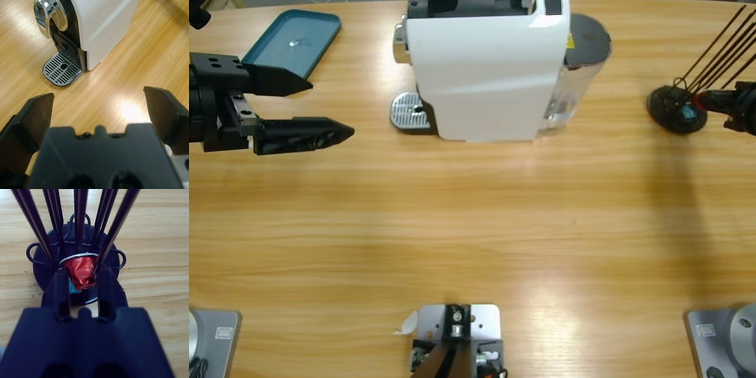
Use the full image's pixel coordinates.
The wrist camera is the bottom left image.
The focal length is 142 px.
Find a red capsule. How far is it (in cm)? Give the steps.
Location: (81, 267)
Opposite edges: (78, 254), (82, 289)
Size in the image = √((82 - 78)² + (289 - 254)²) = 35 px
Physical size ≈ 2.9 cm
Depth = focal length · physical size / size in the image = 142 · 2.9 / 35 = 11.8 cm
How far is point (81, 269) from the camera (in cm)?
11.5
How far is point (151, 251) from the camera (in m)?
0.202
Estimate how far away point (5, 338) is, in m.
0.162
